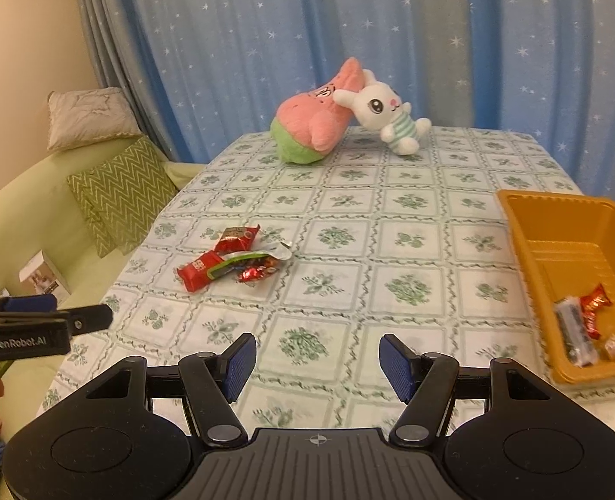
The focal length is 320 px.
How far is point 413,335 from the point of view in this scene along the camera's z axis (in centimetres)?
30.5

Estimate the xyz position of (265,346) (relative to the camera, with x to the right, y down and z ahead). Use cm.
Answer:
(-4.5, 10.1, 32.8)

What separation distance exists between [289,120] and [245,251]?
0.290m

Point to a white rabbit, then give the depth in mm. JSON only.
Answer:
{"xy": [385, 110], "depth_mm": 555}

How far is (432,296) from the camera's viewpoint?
0.338 meters

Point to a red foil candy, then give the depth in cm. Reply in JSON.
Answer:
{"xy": [590, 304], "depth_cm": 26.0}

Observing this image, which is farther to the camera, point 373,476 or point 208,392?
point 208,392

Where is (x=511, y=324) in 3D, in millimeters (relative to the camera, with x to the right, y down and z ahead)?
(215, 77, 286)

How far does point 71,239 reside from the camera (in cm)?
107.9

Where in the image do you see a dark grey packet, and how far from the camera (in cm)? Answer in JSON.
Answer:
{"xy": [574, 331], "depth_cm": 22.5}

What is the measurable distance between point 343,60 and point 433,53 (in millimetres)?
276

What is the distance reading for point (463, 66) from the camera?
23.93 inches

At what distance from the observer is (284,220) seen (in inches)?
19.47

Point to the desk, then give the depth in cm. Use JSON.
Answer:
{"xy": [405, 241], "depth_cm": 41.4}

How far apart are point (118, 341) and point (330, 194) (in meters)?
0.392

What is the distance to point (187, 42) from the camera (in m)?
1.011

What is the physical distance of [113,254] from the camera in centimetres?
113.8

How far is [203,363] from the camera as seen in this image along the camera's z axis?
0.087 m

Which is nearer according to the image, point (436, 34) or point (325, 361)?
point (325, 361)

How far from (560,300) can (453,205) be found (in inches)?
8.92

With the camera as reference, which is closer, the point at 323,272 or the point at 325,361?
the point at 325,361
